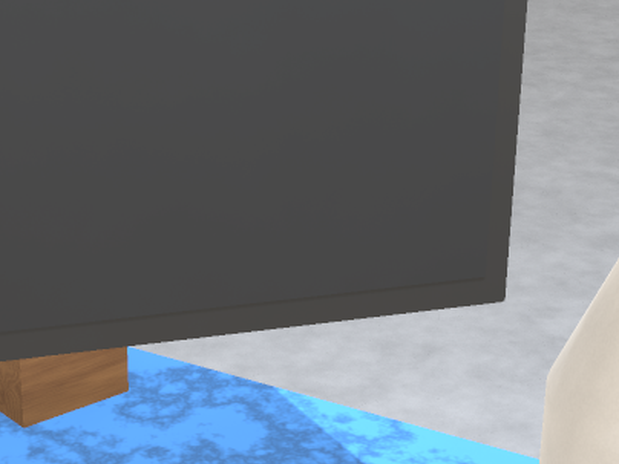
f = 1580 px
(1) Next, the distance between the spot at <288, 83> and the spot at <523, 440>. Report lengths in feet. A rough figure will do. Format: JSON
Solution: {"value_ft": 5}
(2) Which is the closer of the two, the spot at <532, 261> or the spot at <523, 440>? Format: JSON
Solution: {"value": "spot at <523, 440>"}
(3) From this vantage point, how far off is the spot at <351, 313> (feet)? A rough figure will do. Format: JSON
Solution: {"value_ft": 2}
